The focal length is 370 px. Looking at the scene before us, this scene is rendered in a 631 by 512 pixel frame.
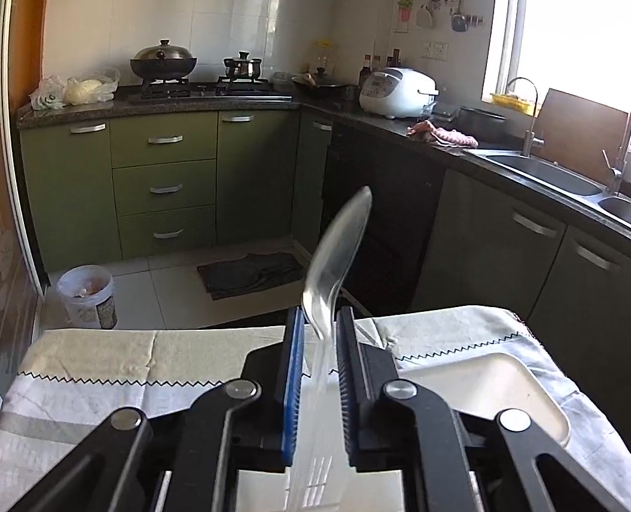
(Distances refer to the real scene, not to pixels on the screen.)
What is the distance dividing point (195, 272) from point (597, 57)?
2.043m

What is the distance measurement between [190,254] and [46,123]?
37.20 inches

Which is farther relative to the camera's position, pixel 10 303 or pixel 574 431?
pixel 10 303

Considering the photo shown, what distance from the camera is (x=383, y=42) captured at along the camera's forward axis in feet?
5.685

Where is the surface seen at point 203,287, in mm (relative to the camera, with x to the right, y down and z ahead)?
(-517, 150, 1640)

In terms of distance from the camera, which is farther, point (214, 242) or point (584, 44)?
point (214, 242)

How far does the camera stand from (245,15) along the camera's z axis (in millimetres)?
1743

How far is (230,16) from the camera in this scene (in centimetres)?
170.5

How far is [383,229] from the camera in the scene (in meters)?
1.298

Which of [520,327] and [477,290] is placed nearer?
[520,327]

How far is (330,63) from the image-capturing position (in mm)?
2030

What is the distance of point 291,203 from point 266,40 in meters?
1.002

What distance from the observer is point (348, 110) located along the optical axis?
1.457 meters

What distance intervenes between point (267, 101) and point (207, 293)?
2.969ft

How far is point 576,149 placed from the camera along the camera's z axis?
102.3 cm

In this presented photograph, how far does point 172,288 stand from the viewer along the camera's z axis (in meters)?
1.595

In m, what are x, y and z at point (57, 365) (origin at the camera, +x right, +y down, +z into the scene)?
(-0.263, 0.117, 0.297)

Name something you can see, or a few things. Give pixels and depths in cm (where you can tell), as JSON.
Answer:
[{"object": "clear plastic spoon", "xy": [337, 250]}, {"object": "bin", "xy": [85, 296], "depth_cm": 115.6}]
